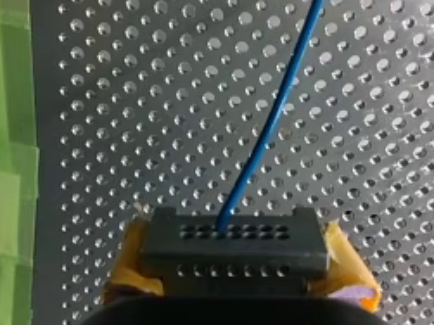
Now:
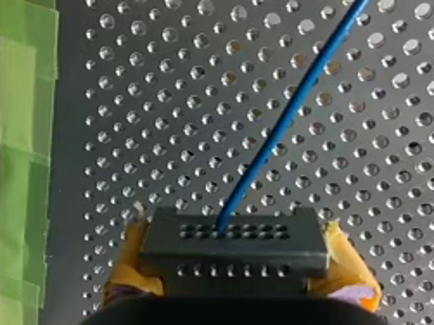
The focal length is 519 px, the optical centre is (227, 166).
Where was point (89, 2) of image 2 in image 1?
[63, 139]
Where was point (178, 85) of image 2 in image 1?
[137, 197]
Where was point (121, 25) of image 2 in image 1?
[89, 155]
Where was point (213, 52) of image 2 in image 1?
[162, 172]
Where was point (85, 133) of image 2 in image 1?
[62, 238]
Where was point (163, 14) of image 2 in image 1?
[122, 146]
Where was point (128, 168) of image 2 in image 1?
[99, 263]
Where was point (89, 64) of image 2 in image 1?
[64, 185]
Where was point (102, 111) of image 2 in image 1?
[76, 220]
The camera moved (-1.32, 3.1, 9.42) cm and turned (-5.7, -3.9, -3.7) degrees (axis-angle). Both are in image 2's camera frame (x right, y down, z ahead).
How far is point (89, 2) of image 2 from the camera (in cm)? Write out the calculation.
In image 1: (63, 139)
Lens distortion: small
Without the rotation = (63, 139) rotated by (5.7, 3.9, 3.7) degrees = (103, 78)
Shift in y = 78 - 2 = 76 px
Pixels from centre = 78 - 166 = -88 px
Depth = (focal length · move down - pixels from centre · move ahead) / shift = (519 · 3.1 - (-88) · 9.42) / 76 = (1608.9 - (-828.96)) / 76 = 2437.86 / 76 = 32.1 cm
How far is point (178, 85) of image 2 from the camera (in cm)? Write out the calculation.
In image 1: (137, 197)
Lens distortion: small
Without the rotation = (137, 197) rotated by (5.7, 3.9, 3.7) degrees = (173, 141)
Shift in y = 141 - 85 = 56 px
Pixels from centre = 141 - 166 = -25 px
Depth = (focal length · move down - pixels from centre · move ahead) / shift = (519 · 3.1 - (-25) · 9.42) / 56 = (1608.9 - (-235.5)) / 56 = 1844.4 / 56 = 32.9 cm
